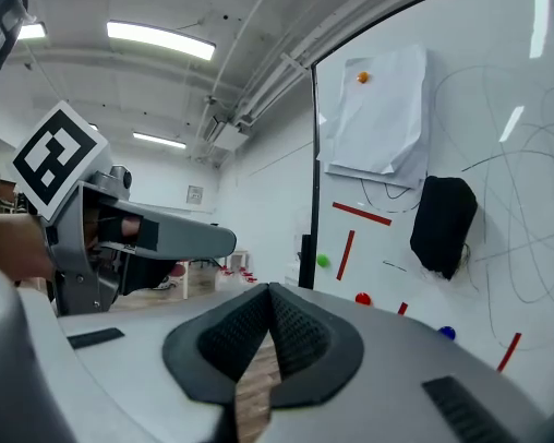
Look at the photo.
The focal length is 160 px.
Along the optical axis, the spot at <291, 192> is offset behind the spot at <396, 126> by 179 centimetres.
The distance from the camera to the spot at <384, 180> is 26 centimetres.
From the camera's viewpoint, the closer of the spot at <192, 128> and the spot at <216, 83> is the spot at <216, 83>.
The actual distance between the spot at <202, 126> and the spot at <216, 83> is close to 152 centimetres.
